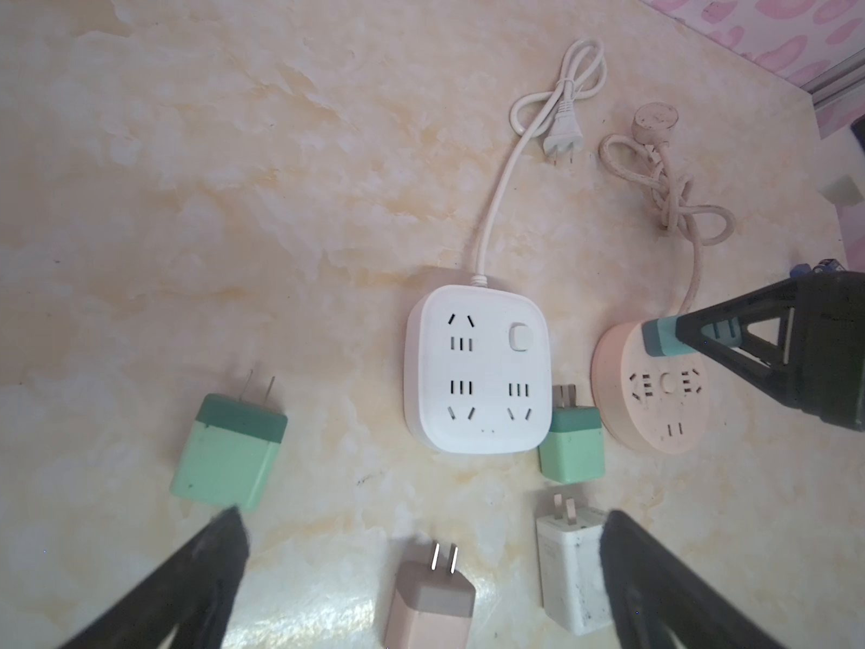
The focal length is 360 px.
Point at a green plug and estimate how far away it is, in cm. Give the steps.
Location: (571, 454)
Endpoints: (567, 385), (573, 483)
Size in pixels = √((573 - 567)² + (483 - 385)²) = 98 px
Physical size ≈ 6.9 cm
Depth = focal length · physical size / size in pixels = 360 · 6.9 / 98 = 25.3 cm
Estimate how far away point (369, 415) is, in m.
0.228
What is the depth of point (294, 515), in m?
0.204
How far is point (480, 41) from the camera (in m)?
0.316
